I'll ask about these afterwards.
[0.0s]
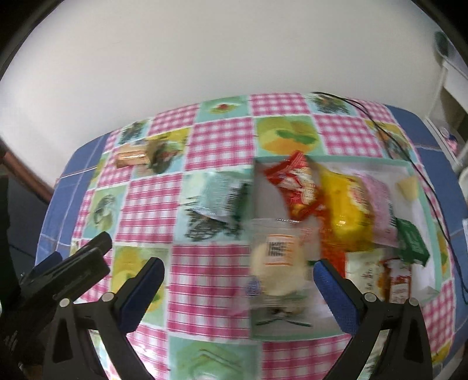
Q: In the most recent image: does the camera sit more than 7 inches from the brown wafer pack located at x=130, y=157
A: yes
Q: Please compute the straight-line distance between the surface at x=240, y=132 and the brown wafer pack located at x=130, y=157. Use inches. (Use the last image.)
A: A straight line from the surface at x=240, y=132 to the brown wafer pack located at x=130, y=157 would be 8.5 inches long.
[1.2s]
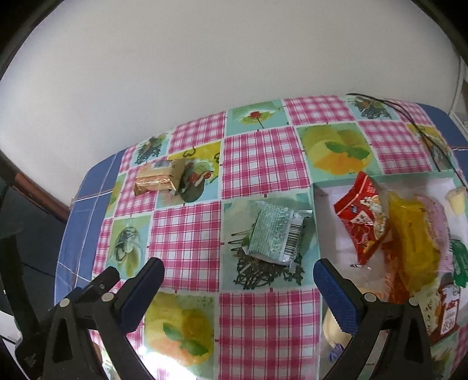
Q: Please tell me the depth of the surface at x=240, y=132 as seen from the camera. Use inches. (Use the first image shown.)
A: From the lens, the surface at x=240, y=132 is about 12.1 inches away.
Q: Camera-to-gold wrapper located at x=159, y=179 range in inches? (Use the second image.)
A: In camera coordinates, the gold wrapper located at x=159, y=179 has a depth of 10.2 inches.
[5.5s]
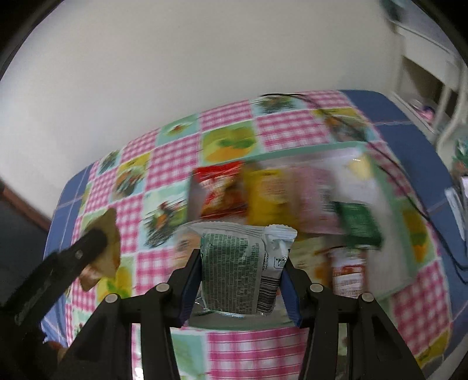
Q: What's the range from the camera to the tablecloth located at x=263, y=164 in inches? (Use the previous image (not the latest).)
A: The depth at the tablecloth located at x=263, y=164 is 10.0 inches.
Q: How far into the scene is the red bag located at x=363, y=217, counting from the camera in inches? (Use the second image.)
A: The red bag located at x=363, y=217 sits 5.6 inches from the camera.
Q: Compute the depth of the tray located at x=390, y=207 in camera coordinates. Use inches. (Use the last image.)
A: The distance from the camera to the tray located at x=390, y=207 comes out to 7.3 inches.
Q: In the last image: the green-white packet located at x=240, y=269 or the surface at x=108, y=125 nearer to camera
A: Of the green-white packet located at x=240, y=269 and the surface at x=108, y=125, the camera is closer to the green-white packet located at x=240, y=269.
